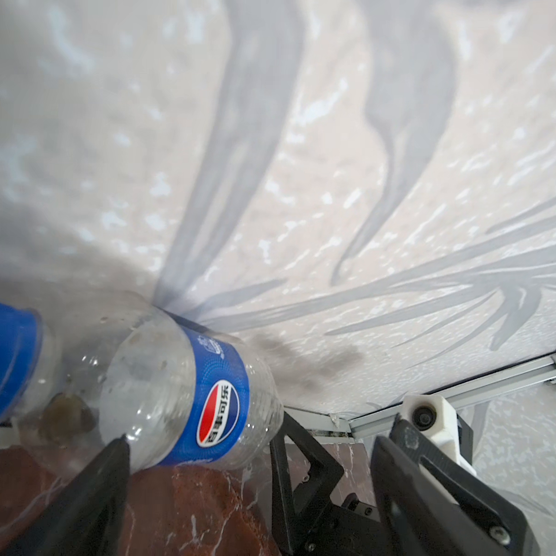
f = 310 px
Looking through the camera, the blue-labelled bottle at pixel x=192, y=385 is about 0.120m away.
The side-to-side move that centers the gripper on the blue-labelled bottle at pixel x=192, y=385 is 0.021m left.
